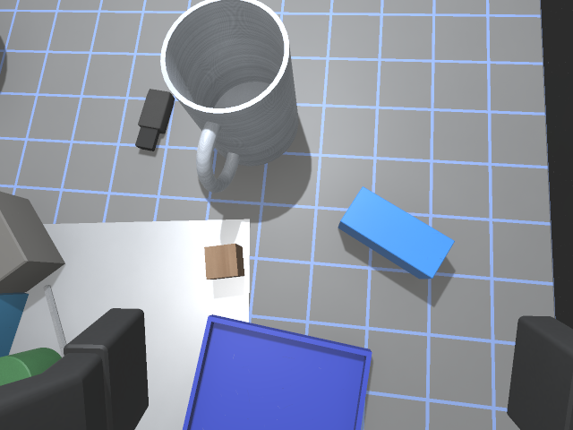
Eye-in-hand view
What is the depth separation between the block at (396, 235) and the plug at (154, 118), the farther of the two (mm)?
56 mm

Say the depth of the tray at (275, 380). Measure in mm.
253 mm

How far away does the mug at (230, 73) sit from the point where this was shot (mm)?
283 mm

